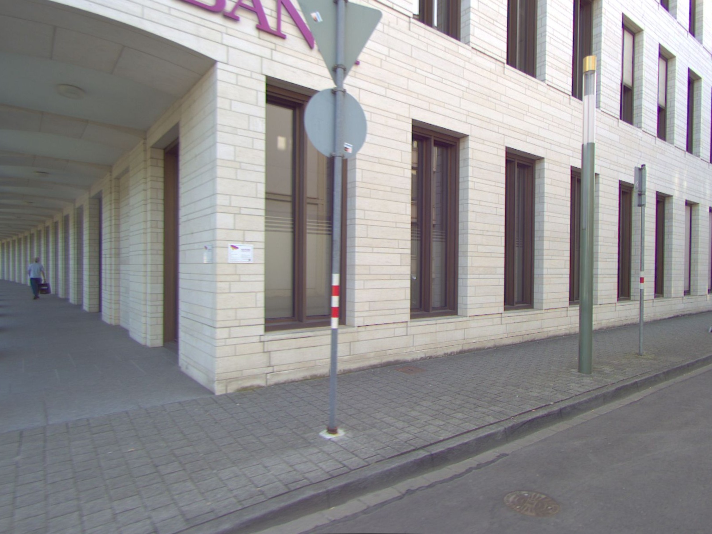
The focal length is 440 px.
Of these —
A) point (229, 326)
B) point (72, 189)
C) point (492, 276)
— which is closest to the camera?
point (229, 326)

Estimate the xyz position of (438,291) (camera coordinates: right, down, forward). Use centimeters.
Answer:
(149, 42, 786)

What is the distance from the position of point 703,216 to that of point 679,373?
11861mm

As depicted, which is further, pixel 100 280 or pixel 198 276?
pixel 100 280

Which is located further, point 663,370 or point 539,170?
point 539,170

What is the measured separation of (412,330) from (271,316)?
2240 millimetres

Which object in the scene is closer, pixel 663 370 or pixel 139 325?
pixel 663 370

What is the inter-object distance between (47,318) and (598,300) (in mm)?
14084

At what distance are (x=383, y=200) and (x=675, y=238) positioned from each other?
39.6 feet

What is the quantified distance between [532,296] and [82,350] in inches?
333

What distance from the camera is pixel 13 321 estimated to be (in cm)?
1128

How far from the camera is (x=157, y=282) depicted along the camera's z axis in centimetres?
795

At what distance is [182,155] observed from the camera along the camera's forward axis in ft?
19.5

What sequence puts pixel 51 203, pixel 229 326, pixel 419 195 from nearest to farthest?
pixel 229 326 → pixel 419 195 → pixel 51 203

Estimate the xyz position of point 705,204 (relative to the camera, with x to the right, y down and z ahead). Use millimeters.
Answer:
(12582, -2185, 15323)

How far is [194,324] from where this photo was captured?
17.9 ft

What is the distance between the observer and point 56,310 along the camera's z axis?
45.7 ft

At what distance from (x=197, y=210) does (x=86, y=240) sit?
10.5 meters

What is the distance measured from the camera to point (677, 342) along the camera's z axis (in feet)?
28.2

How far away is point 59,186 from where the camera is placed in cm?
1385

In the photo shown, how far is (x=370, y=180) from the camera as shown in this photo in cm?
626

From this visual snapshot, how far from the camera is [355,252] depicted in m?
6.16

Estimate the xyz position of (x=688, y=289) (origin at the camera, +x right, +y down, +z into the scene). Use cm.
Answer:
(1150, 72, 1470)
